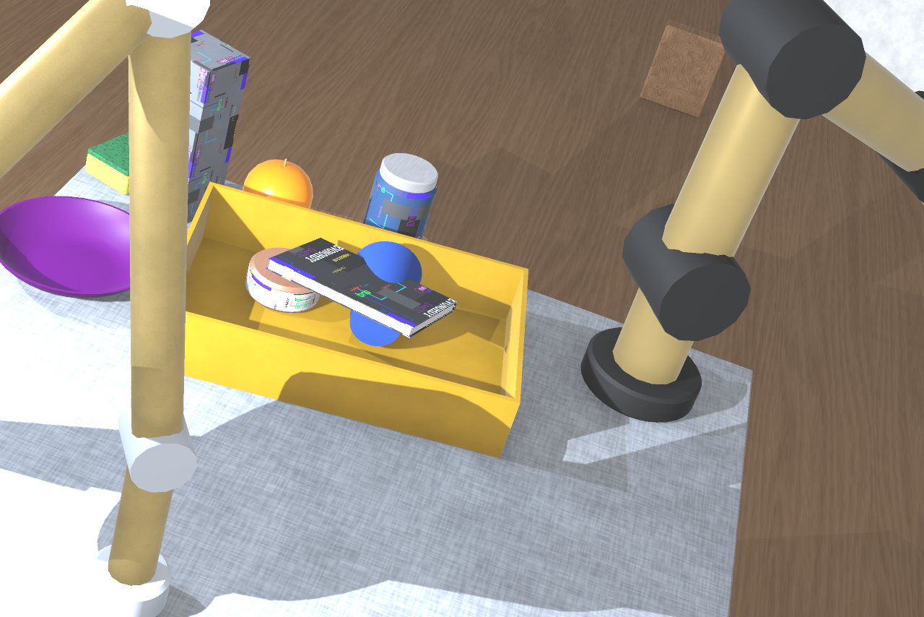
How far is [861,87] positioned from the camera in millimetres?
1547

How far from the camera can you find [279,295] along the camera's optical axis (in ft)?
5.321

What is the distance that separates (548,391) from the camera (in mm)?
1660

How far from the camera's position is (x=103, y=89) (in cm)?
335.7

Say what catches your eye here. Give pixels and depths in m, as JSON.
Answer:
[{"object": "bowl", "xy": [67, 246], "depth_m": 1.629}]

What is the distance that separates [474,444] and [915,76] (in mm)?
3380

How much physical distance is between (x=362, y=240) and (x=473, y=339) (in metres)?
0.172

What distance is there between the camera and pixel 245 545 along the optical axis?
133.8 cm

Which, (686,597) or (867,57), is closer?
(686,597)

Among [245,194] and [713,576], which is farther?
[245,194]

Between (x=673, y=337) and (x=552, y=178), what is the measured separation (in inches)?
78.91

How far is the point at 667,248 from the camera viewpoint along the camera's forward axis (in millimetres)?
1588

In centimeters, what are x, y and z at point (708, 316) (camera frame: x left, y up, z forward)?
(-26.8, -0.9, 159.8)

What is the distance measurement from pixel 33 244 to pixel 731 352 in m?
1.886

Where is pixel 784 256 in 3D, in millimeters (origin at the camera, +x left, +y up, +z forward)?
(-787, 126, 3595)

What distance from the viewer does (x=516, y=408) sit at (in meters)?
1.503

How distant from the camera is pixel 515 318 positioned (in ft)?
5.482
